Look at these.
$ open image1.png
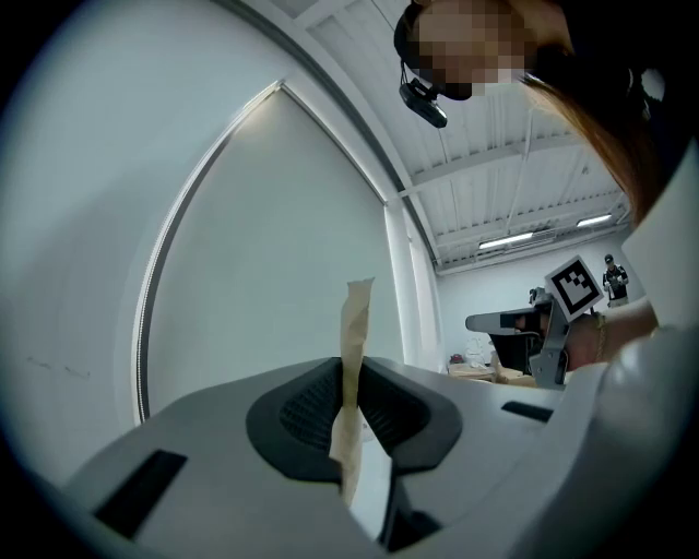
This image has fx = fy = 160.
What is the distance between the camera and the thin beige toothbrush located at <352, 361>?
approx. 95 millimetres
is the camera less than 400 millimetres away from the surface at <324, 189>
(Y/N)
N
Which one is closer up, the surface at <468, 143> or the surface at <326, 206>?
the surface at <326, 206>
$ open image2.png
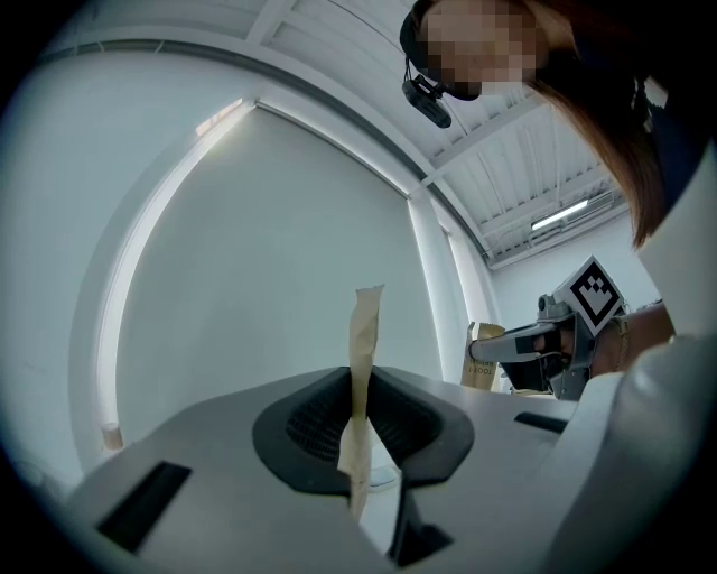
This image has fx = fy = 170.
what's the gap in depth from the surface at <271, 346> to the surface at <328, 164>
approx. 521 millimetres
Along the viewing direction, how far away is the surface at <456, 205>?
approx. 2028 millimetres
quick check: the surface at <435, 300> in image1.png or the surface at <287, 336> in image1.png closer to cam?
the surface at <287, 336> in image1.png
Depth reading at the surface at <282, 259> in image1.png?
approx. 593 millimetres
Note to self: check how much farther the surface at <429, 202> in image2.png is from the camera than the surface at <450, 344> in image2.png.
approx. 546 millimetres
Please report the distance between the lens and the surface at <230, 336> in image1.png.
approx. 387 millimetres
